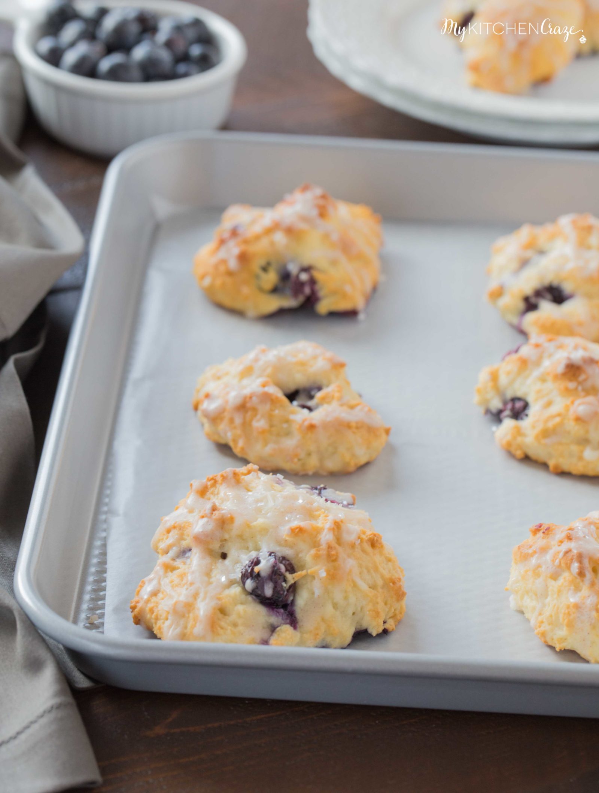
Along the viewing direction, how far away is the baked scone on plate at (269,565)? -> approximately 40.8 cm
